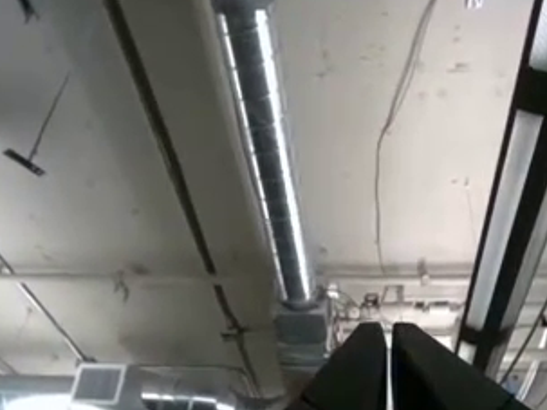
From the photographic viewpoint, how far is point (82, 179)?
119.17 inches

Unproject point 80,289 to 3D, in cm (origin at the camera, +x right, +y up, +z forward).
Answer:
(-118.2, -53.0, 372.1)

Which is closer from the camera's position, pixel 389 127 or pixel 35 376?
pixel 389 127

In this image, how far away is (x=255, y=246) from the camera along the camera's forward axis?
10.628 feet

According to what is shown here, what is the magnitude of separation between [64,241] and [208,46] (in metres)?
1.610

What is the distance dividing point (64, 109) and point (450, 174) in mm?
1733

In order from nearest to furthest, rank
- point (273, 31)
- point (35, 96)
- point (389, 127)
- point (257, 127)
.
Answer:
point (273, 31), point (257, 127), point (389, 127), point (35, 96)

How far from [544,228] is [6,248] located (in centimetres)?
293.0

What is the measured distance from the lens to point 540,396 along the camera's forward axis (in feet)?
12.255

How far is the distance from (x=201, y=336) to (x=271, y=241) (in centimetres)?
162.2

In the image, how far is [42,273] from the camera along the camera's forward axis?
363.9 centimetres

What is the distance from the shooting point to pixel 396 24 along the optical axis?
2.103m

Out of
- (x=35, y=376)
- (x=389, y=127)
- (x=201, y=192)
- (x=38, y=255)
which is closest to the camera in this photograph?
(x=389, y=127)

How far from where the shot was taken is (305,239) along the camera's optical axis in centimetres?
267.8

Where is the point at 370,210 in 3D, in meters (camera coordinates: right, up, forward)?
(0.475, -0.028, 2.808)

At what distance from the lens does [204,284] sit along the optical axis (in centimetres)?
354.5

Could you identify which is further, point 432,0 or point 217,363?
point 217,363

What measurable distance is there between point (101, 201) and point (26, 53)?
856 millimetres

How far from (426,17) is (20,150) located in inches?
78.12

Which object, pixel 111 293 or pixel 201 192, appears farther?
pixel 111 293

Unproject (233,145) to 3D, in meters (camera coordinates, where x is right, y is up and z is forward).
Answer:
(-0.173, 0.267, 2.720)

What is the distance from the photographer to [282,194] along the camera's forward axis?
7.808 ft

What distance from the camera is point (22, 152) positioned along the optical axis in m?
2.942
